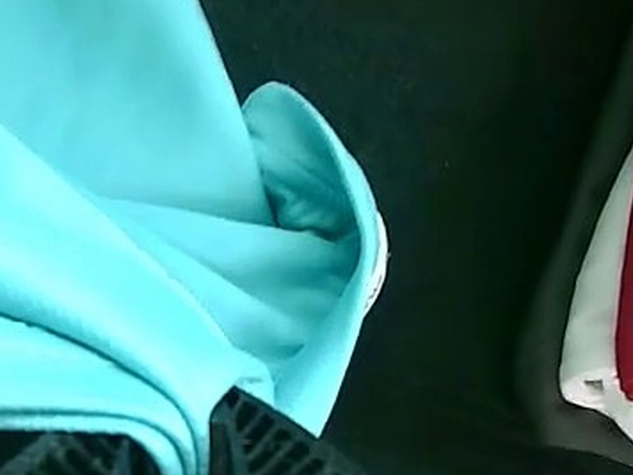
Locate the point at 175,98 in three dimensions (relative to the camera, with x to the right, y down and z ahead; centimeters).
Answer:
(-3.5, -3.5, 20.2)

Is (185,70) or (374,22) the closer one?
(185,70)

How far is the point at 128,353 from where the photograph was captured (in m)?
0.124

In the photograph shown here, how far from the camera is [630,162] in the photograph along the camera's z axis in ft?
0.858

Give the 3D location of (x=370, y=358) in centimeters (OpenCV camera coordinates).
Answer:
(1.7, 3.7, 25.2)

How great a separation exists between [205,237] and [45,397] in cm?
7.9

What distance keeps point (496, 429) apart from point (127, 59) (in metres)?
0.160

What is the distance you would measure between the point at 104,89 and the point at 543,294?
0.486ft

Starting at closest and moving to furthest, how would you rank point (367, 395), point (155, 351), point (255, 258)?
point (155, 351)
point (255, 258)
point (367, 395)

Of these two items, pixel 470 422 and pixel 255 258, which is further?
pixel 470 422

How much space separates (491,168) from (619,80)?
4.9 centimetres

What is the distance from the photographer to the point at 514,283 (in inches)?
10.56

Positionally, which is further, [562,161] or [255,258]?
[562,161]

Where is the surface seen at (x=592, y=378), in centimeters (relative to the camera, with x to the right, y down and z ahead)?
(7.5, 3.8, 23.1)

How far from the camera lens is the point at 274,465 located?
0.353 ft

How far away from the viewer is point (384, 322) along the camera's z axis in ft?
0.834

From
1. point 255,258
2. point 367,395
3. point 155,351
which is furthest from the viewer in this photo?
point 367,395

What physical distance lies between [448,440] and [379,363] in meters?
0.032

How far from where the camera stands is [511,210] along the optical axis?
10.64 inches

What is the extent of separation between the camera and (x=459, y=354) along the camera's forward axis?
0.855ft

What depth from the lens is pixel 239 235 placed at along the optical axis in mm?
192

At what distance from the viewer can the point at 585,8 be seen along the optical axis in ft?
0.938

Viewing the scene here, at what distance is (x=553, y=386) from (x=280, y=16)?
13.8 centimetres
